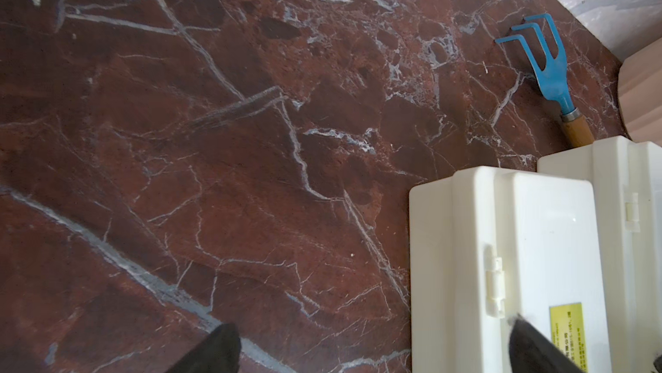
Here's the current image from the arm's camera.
Operator question: is the blue hand fork to the gripper's left in this view? Answer yes or no.
no
After going 600 millimetres forward, am I still short of the blue hand fork? Answer yes or no.
no
